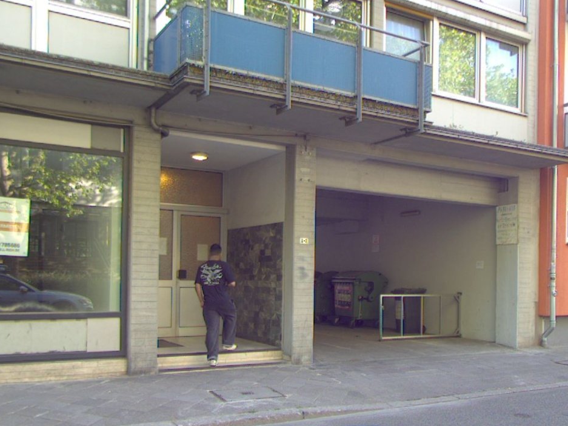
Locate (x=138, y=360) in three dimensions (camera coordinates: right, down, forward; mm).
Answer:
(-2004, 1955, 8111)

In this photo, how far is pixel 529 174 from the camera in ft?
40.5

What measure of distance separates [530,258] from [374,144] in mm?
4456

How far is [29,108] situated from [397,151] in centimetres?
593

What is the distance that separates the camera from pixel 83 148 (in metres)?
8.11

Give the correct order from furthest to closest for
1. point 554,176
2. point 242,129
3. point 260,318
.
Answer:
point 554,176
point 260,318
point 242,129

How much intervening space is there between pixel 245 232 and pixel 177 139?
2.55m

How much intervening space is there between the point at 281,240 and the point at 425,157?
3.25m

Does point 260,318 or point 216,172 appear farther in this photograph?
point 216,172

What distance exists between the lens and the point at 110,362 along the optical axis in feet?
26.2

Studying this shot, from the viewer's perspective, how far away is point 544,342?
12015 millimetres

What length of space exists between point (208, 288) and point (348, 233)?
9.15 meters

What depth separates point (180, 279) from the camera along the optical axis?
11.0 meters

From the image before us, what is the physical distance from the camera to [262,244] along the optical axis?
10.1 meters

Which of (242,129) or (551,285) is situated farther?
(551,285)

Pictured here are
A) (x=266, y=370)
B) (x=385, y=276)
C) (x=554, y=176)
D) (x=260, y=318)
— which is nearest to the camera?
(x=266, y=370)

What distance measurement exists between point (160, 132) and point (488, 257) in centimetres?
770

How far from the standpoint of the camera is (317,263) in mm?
18659

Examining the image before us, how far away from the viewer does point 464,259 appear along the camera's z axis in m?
13.4

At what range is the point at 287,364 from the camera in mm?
8856

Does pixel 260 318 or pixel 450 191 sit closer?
pixel 260 318

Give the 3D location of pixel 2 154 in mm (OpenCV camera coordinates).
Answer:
(-3896, -770, 8441)

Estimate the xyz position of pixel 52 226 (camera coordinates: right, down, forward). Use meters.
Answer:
(-5.18, 0.30, 13.46)
